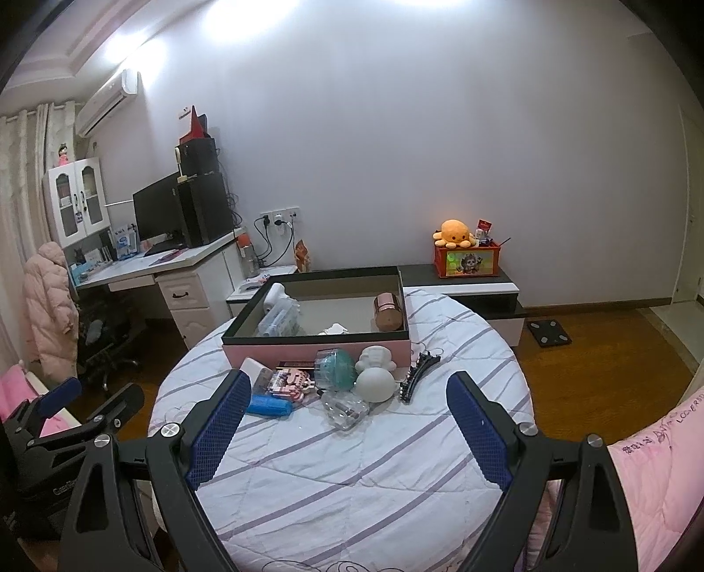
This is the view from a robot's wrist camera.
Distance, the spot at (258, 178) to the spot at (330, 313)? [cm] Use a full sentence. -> The estimated distance from the spot at (330, 313) to the spot at (258, 178) is 123.5 cm.
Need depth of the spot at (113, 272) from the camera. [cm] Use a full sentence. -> The distance from the camera to the spot at (113, 272) is 132.1 cm.
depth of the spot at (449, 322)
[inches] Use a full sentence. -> The depth of the spot at (449, 322) is 17.3 in.
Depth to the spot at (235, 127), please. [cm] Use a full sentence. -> The estimated depth of the spot at (235, 127) from the camera is 125.0 cm.
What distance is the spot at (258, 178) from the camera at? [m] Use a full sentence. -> In this image, the depth of the spot at (258, 178) is roughly 1.394 m.
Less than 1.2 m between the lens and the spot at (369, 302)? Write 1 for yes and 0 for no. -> 1
